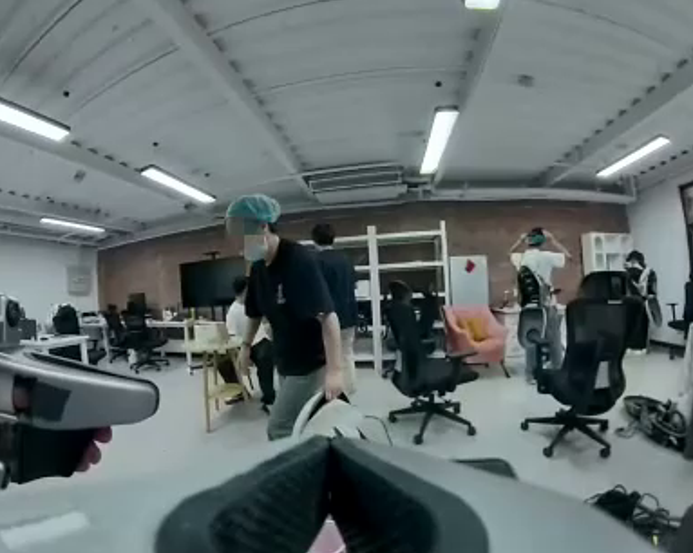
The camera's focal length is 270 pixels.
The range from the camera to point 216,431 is 193.0 centimetres.
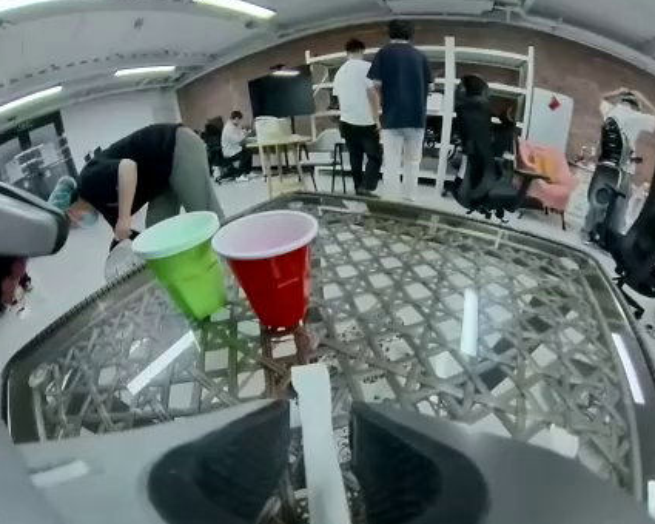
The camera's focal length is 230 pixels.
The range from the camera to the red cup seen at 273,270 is 14.9 centimetres.
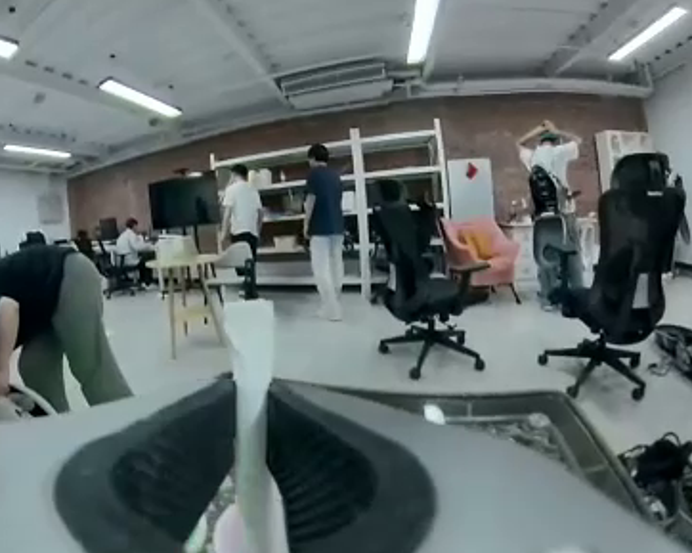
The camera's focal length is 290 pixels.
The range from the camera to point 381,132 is 385.7 centimetres.
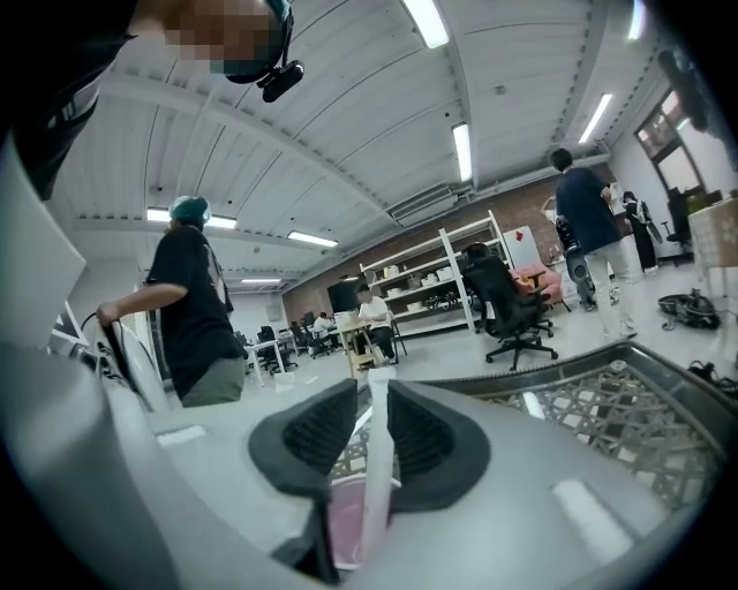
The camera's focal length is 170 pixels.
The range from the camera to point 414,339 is 362.2 centimetres.
